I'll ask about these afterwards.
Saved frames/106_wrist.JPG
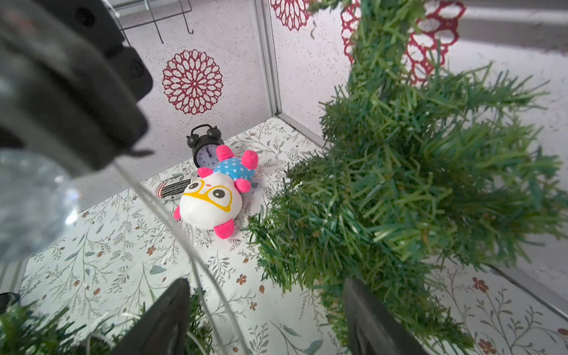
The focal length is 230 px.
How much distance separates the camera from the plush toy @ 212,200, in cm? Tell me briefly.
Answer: Its depth is about 42.4 centimetres.
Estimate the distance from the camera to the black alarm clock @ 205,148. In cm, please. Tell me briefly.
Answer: The camera is 55.6 centimetres from the black alarm clock @ 205,148.
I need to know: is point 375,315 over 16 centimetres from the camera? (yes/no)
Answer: No.
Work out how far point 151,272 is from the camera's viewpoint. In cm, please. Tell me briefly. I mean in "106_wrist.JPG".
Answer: Approximately 42.1 centimetres.
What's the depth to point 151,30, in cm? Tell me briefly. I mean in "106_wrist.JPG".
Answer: 49.6 centimetres from the camera.
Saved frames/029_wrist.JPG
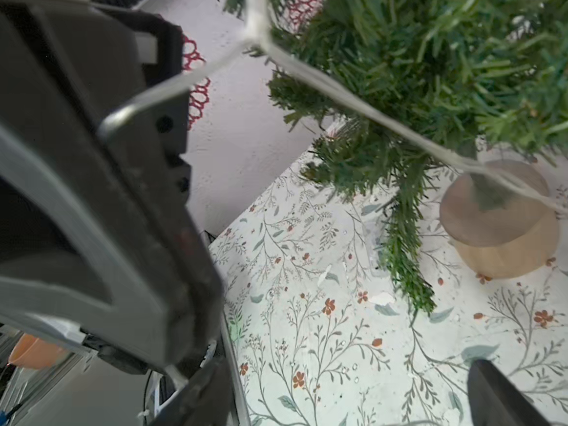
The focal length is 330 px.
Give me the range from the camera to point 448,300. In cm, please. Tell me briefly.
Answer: Maybe 29.4 centimetres.
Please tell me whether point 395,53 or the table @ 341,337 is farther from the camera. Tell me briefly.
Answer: The table @ 341,337 is the farther one.
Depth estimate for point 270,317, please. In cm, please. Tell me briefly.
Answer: Point 270,317 sits about 45.6 centimetres away.
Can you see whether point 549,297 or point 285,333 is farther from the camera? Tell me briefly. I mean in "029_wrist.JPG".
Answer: The farther one is point 285,333.
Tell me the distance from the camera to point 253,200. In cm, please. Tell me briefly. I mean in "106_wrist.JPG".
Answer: The camera is 51.4 centimetres from point 253,200.
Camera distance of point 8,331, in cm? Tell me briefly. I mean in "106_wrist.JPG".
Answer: That's 11.6 centimetres.
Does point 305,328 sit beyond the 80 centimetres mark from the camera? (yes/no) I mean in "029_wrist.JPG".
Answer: No.
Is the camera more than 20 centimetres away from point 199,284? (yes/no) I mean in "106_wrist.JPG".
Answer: Yes.
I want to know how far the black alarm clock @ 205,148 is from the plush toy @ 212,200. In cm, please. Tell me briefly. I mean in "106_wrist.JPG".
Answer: It's about 18.4 centimetres.
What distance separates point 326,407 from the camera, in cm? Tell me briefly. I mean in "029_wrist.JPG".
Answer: It's about 32.4 centimetres away.
